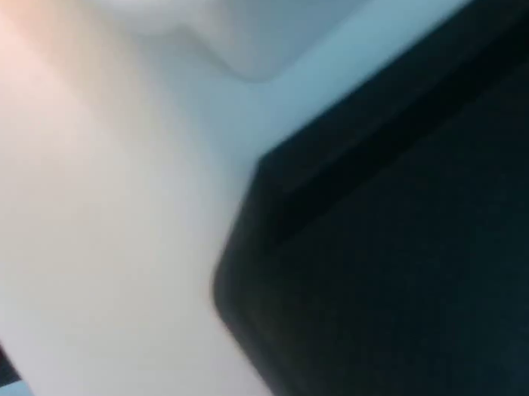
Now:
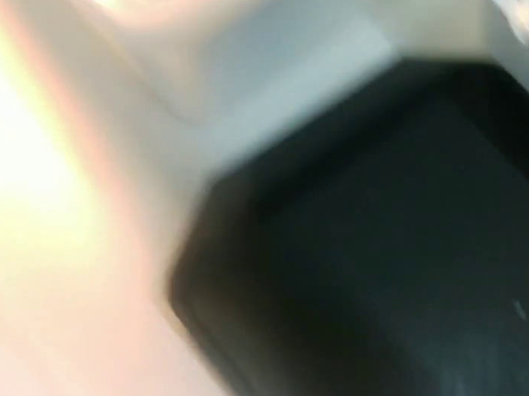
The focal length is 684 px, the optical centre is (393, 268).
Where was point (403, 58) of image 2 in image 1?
out of view
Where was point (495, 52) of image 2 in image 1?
out of view
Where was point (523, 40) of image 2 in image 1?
out of view
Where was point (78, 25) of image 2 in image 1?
out of view
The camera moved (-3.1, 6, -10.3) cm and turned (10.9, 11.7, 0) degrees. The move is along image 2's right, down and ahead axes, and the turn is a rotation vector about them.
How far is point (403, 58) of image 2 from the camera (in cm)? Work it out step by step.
Match in image 1: out of view, so can't triangulate
Depth: about 54.5 cm
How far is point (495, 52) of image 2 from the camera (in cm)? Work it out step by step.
Match in image 1: out of view, so can't triangulate
Depth: about 54.1 cm
